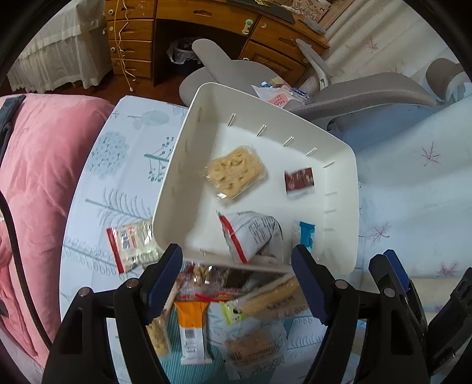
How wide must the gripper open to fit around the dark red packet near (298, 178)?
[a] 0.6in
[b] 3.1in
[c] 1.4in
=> [c]
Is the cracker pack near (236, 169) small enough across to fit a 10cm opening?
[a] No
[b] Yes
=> [b]
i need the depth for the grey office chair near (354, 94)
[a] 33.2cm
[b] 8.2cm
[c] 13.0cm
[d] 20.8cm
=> [d]
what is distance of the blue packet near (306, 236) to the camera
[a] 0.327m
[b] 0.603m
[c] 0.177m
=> [a]
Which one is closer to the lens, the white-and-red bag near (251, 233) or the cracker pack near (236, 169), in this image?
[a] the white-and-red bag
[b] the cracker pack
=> [a]
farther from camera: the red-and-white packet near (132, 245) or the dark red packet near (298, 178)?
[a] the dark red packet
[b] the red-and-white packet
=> [a]
